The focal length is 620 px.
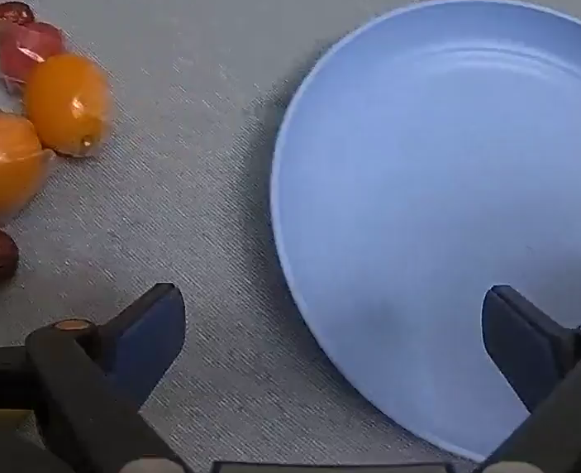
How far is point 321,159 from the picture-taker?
0.23m

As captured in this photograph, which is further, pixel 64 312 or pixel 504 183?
pixel 504 183

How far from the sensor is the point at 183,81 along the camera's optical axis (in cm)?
25.6

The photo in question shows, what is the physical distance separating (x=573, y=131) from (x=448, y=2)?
0.08 meters

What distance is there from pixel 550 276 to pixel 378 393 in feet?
0.28

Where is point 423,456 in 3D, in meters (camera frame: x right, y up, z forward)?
(0.045, -0.077, 0.201)

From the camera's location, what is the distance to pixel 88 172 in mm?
236

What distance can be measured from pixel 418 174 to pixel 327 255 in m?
0.05

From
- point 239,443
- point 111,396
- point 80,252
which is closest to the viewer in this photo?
point 111,396

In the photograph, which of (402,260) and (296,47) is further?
(296,47)

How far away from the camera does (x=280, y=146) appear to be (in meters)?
0.22

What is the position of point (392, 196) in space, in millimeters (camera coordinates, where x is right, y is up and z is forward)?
(39, 15, 232)

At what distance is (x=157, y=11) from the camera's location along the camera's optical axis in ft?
0.89

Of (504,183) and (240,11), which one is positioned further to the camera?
(240,11)

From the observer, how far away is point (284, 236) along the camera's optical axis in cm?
20.9

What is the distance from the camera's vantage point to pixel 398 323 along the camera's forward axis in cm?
21.6

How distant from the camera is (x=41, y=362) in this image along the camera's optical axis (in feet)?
0.29

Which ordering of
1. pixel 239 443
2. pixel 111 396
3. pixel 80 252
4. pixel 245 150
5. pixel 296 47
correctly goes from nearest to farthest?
pixel 111 396 < pixel 239 443 < pixel 80 252 < pixel 245 150 < pixel 296 47

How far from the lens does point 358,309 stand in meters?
0.21

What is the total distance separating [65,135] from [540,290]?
0.621 ft

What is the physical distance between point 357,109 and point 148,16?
112 millimetres

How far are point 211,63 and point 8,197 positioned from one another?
0.349 feet

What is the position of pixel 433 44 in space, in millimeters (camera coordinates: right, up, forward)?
(60, 81, 247)
